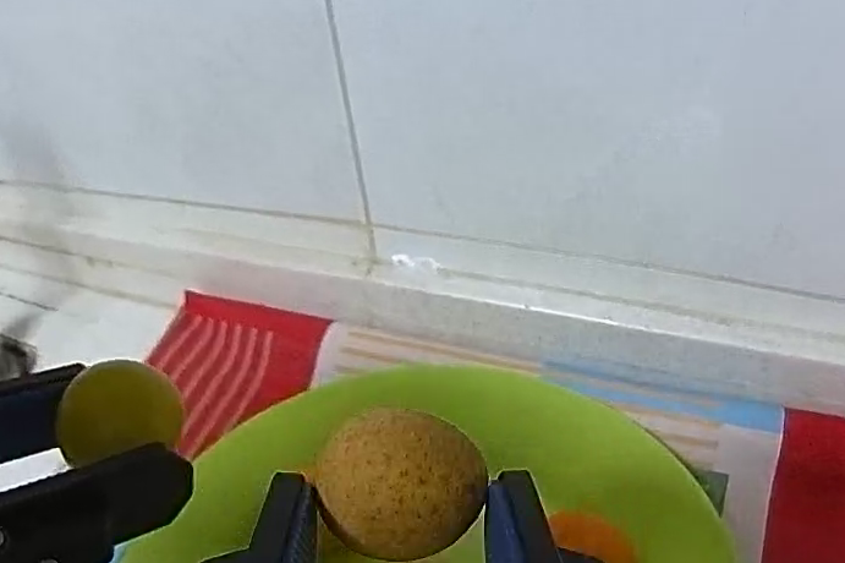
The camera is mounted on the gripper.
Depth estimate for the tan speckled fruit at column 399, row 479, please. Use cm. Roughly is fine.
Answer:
11 centimeters
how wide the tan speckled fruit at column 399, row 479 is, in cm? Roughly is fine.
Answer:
3 centimeters
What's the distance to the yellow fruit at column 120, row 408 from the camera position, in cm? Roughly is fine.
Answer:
15 centimeters
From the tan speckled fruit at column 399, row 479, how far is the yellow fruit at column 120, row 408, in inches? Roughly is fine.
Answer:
3 inches
